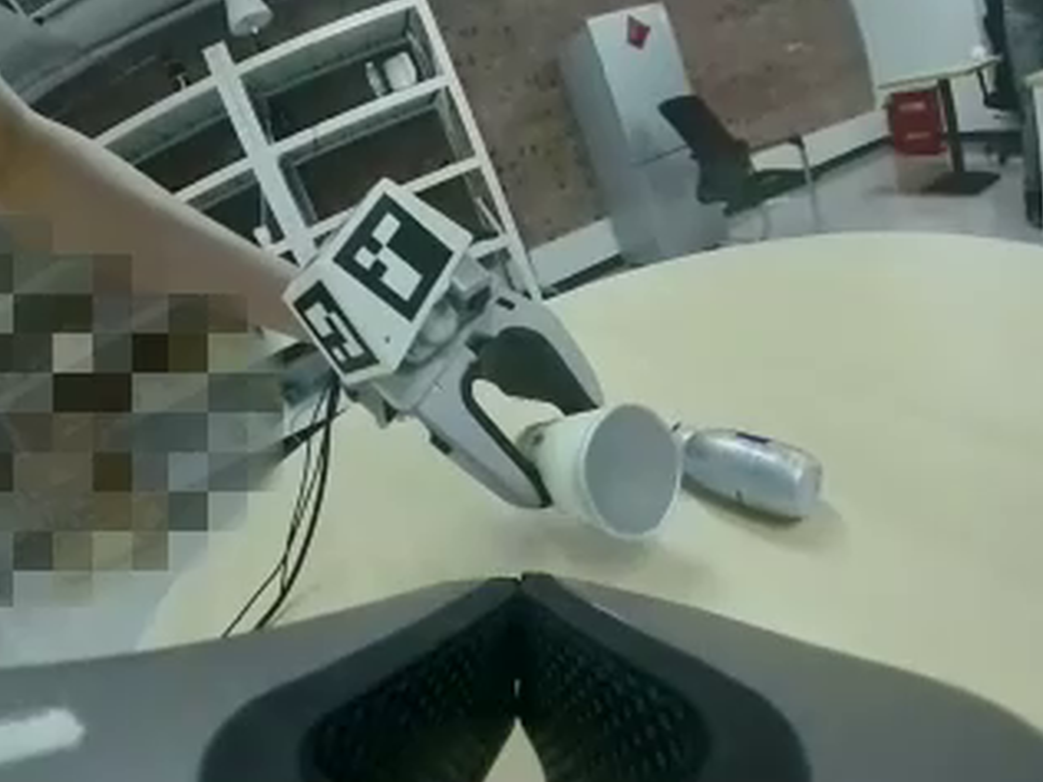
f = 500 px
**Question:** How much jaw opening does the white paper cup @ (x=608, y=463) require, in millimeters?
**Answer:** 78 millimeters

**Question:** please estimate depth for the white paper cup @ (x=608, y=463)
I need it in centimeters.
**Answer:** 27.4 centimeters

